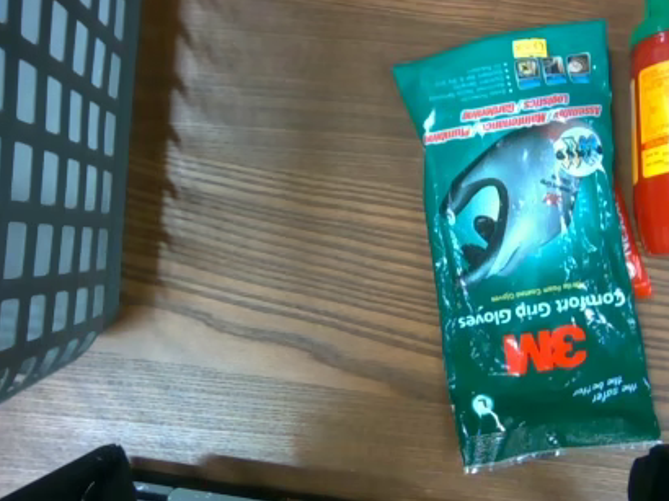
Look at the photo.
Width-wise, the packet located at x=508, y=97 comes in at 12.5 cm.
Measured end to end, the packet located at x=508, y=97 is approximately 28.2 cm.
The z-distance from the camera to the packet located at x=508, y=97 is 33.9 cm.
